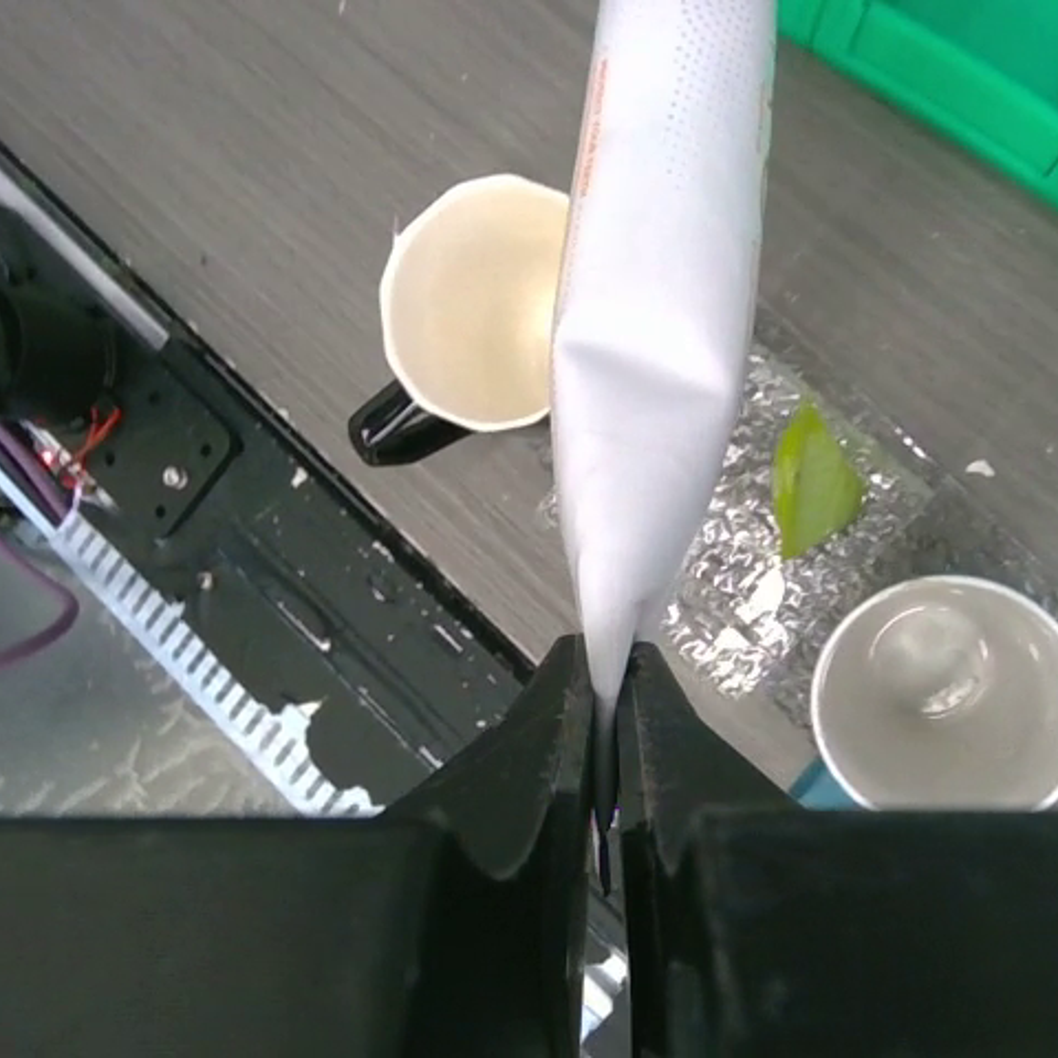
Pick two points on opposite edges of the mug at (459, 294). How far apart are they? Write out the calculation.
True size: about 10.0 cm
Opposite edges: (446, 446), (470, 182)
Size in pixels = sqrt((470 - 446)^2 + (446 - 182)^2) = 265 px
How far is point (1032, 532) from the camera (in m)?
0.38
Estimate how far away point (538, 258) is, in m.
0.32
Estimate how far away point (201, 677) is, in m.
0.48
